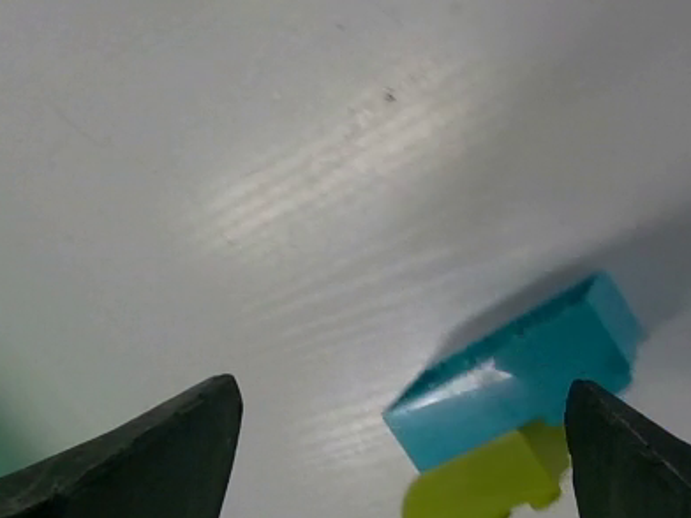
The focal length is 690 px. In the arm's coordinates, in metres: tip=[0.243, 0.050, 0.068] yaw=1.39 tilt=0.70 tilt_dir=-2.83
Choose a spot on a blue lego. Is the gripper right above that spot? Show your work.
Blue lego: at (506, 383)
Going straight down, the gripper lands at: (482, 323)
Gap right in the picture ≈ 0.018 m
Gap up in the picture ≈ -0.002 m
Picture right, in the arm's axes = (cos(yaw), sin(yaw)) = (cos(1.39), sin(1.39)) = (0.180, 0.984)
Picture up, in the arm's axes = (-sin(yaw), cos(yaw)) = (-0.984, 0.180)
Move = gap right × picture right + gap up × picture up = 0.018 × (0.180, 0.984) + (-0.002) × (-0.984, 0.180) = (0.005, 0.017) m
New position = tip + move = (0.243, 0.050) + (0.005, 0.017) = (0.248, 0.067) m
Distance to move = √(0.005² + 0.017²) = 0.018 m
Lined up (within 0.02 m)? 0.018 < 0.02, so yes
